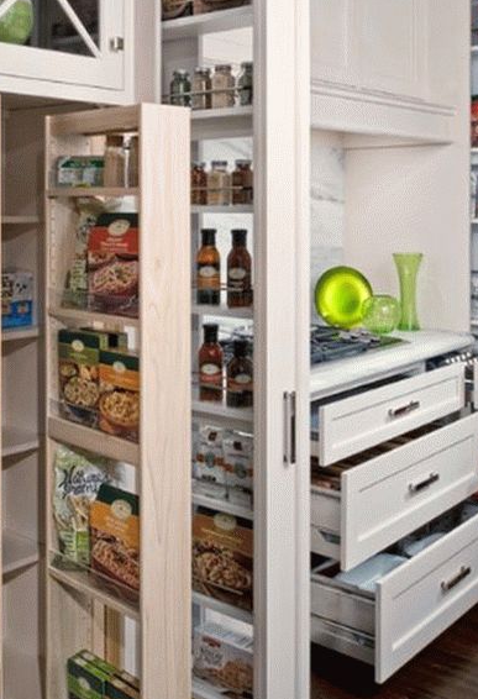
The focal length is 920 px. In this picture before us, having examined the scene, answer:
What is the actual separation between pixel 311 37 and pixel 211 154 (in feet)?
1.61

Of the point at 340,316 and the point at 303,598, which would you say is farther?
the point at 340,316

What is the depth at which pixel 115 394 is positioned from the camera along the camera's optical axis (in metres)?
1.99

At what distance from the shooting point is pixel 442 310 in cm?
367

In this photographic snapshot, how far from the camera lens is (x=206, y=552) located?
7.61ft

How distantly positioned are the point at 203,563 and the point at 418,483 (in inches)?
33.0

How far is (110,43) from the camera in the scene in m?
2.10

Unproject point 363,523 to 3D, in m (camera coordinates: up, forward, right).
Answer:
(-0.48, 2.62, 0.34)

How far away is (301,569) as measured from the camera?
225 centimetres

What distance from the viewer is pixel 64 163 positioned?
6.82ft

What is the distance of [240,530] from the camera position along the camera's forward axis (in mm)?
2234

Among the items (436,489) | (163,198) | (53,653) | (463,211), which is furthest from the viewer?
(463,211)

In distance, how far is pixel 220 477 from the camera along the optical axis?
2304 mm

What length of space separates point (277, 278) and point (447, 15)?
1.93 meters

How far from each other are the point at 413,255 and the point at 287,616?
182 cm

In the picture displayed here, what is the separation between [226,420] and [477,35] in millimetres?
2151

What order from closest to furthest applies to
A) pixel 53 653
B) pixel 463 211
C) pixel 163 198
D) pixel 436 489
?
pixel 163 198 → pixel 53 653 → pixel 436 489 → pixel 463 211

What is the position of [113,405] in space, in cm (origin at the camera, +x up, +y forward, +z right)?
(-12, 200, -27)

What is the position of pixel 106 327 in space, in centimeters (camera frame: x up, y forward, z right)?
(5, 232, -33)

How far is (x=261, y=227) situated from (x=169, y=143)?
1.04 ft

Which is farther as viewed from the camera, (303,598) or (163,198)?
(303,598)

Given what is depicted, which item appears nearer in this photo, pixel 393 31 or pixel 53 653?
pixel 53 653

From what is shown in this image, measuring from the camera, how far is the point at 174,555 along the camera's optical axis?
199 cm
